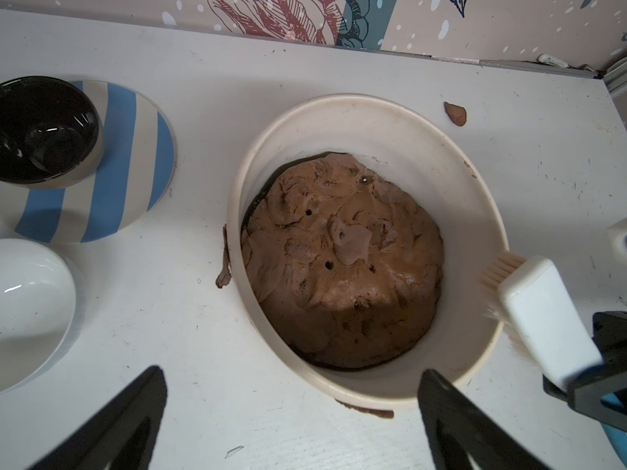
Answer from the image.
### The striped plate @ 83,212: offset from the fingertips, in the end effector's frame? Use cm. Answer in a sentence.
It's 23.9 centimeters to the left, 3.1 centimeters down and 21.3 centimeters forward in the gripper's frame.

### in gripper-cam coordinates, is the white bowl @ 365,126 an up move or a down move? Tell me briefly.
Should be up.

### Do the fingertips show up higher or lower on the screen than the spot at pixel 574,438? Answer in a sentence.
In the image, the fingertips appear higher than the spot at pixel 574,438.

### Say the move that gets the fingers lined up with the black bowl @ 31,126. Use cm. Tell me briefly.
Translate 28.3 centimeters to the left and 5.3 centimeters up.

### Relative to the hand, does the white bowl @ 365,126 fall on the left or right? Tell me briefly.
Right!

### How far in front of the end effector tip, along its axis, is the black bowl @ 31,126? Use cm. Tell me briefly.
Approx. 23.8 centimeters.

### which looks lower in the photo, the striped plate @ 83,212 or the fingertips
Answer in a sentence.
In the photo, the fingertips appear lower than the striped plate @ 83,212.

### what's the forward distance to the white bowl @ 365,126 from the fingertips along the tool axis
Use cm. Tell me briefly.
Approximately 18.1 centimeters.

